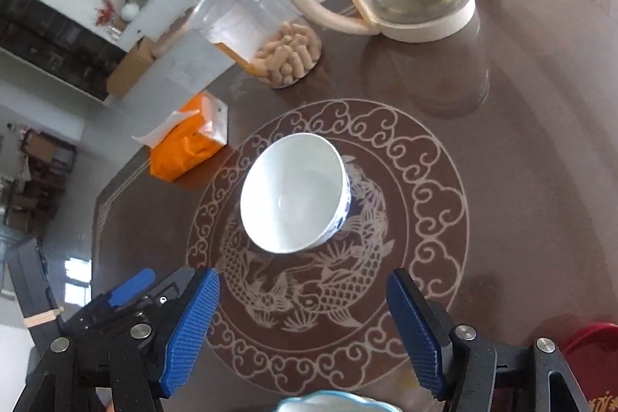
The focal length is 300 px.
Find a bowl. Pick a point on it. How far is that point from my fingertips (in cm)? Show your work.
Where the fingertips would meet: pixel (301, 275), depth: about 12.9 cm
Bowl: pixel (296, 197), depth: about 30.1 cm
Ahead = object depth - fingertip depth = 30.1 - 12.9 = 17.2 cm
Right of the fingertips: about -0.3 cm
Down from the fingertips: about -3.2 cm
Total distance = sqrt(ahead^2 + right^2 + down^2) = sqrt(17.2^2 + (-0.3)^2 + (-3.2)^2) = 17.5 cm
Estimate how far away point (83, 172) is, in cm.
291.6
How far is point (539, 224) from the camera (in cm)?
18.4
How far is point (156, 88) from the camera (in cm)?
223.8
